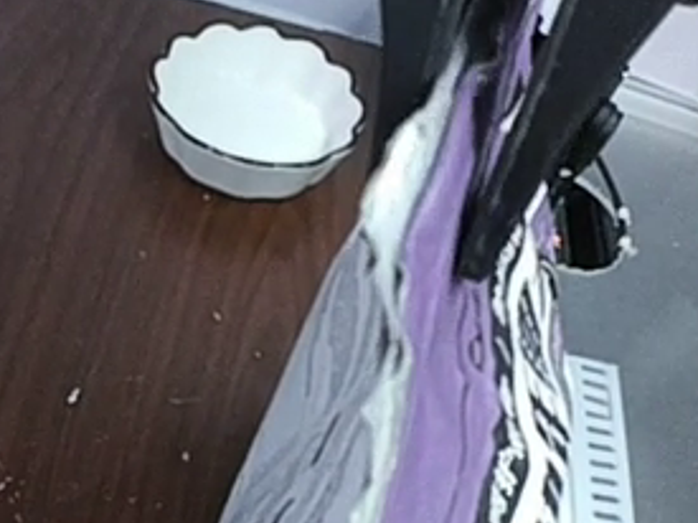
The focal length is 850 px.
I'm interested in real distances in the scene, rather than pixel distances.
Say how far pixel (x=201, y=366) is from pixel (x=222, y=6).
=> 13.0 inches.
Let me know the depth of pixel (x=19, y=458).
=> 15.1 inches.
Depth to pixel (x=97, y=377), please.
=> 16.7 inches.
Estimate how far from the lens pixel (x=633, y=293) is.
=> 22.4 inches.
which of pixel (x=453, y=407) and pixel (x=222, y=6) does the camera see from farther away
=> Pixel (x=222, y=6).
Work out which of pixel (x=473, y=148) and pixel (x=201, y=366) is closer to the camera.
=> Pixel (x=473, y=148).
